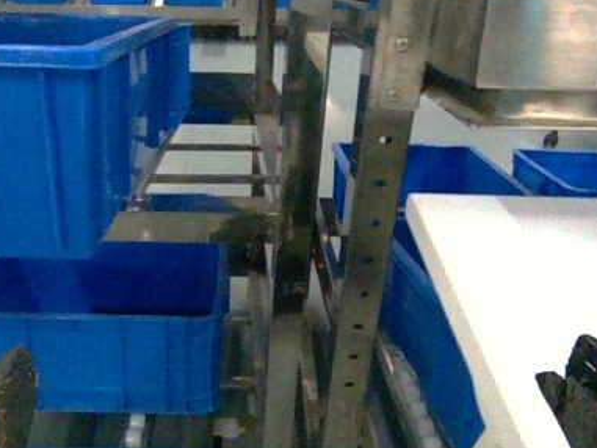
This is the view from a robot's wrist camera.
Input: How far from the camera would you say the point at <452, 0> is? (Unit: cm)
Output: Around 56.4 cm.
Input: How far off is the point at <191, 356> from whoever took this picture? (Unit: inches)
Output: About 36.6 in.
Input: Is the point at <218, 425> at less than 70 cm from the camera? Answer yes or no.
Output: No
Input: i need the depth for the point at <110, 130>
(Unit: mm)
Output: Roughly 514 mm.
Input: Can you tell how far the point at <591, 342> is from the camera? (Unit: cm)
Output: Roughly 10.0 cm.
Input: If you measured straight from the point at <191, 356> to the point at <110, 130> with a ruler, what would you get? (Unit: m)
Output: About 0.497 m apart.
